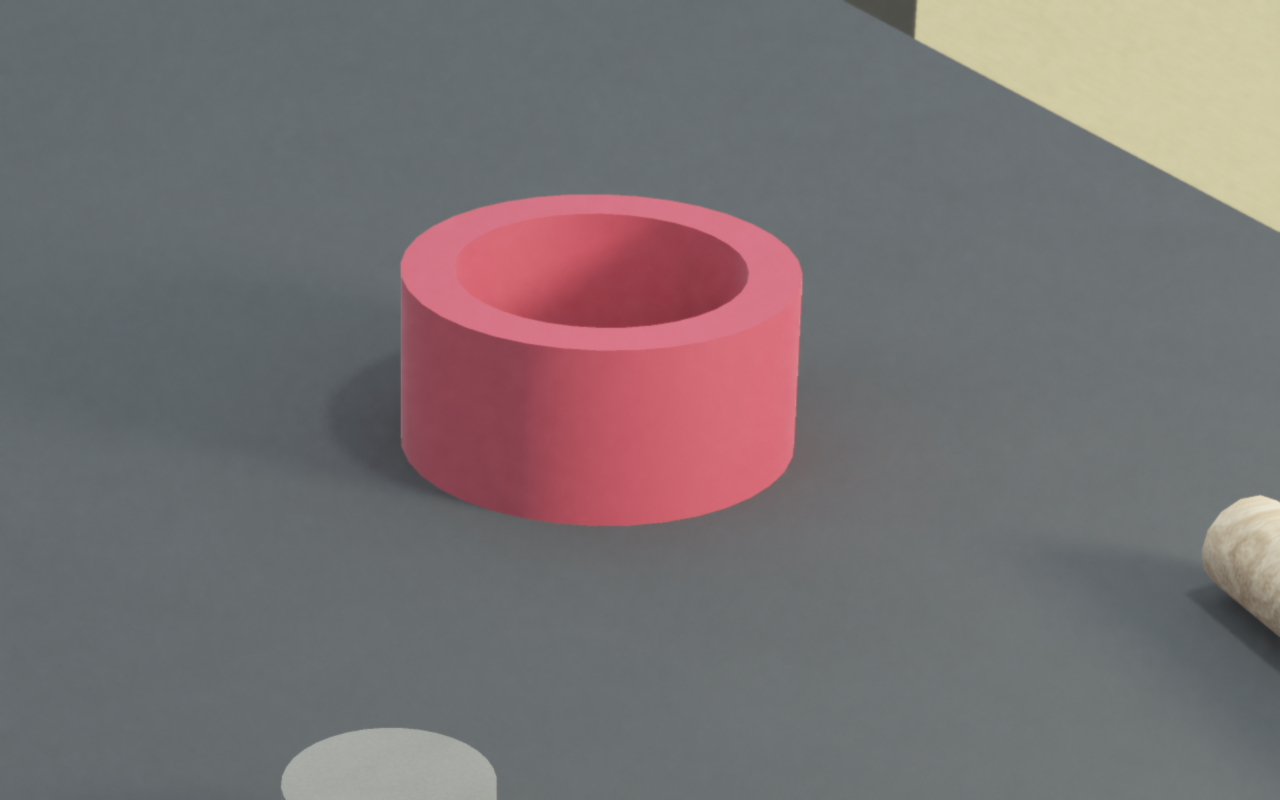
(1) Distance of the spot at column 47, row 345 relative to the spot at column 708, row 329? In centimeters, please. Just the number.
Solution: 20.5
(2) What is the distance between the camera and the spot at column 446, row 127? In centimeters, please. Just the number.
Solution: 116.9
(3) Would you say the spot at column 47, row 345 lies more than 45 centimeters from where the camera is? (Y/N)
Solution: Y
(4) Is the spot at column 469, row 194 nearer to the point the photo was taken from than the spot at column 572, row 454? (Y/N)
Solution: N
